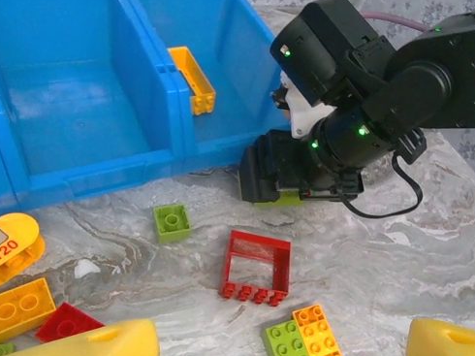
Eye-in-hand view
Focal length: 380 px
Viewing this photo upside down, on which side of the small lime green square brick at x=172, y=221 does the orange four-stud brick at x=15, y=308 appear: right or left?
right
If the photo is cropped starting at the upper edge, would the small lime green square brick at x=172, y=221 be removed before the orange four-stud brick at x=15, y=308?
yes
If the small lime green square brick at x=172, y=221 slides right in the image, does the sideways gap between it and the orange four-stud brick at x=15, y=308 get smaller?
no
